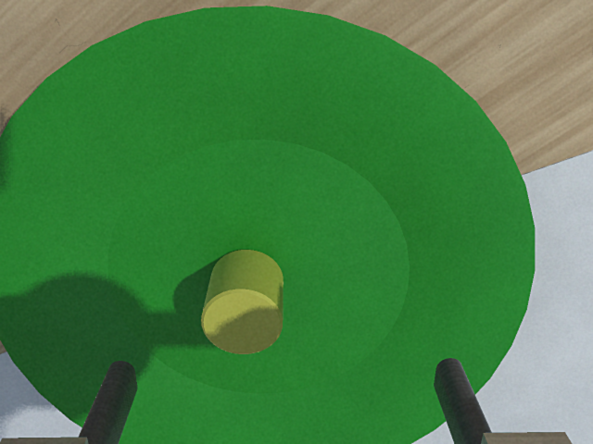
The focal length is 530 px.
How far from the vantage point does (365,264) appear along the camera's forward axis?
9.14 inches

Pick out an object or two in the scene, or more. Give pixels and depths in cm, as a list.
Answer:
- cylinder (244, 302): 20.2 cm
- plate (278, 178): 21.3 cm

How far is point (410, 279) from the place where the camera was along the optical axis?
236 millimetres

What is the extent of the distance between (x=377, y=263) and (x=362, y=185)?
38 millimetres

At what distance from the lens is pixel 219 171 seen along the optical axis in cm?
21.1

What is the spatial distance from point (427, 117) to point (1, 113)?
0.162m

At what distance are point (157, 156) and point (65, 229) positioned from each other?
50 mm

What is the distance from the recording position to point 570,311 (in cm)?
25.0

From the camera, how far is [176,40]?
17.7cm

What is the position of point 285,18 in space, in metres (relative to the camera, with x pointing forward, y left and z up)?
(0.174, 0.003, 0.067)

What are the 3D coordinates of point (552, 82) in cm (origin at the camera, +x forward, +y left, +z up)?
(20.2, -9.8, 5.3)

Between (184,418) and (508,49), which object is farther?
(184,418)

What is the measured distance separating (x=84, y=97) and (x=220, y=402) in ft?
0.524

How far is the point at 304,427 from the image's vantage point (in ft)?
0.880

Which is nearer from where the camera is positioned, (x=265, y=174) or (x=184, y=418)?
(x=265, y=174)

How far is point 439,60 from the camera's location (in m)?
0.198

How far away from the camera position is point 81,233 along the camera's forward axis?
0.219m

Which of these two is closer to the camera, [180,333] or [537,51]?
[537,51]
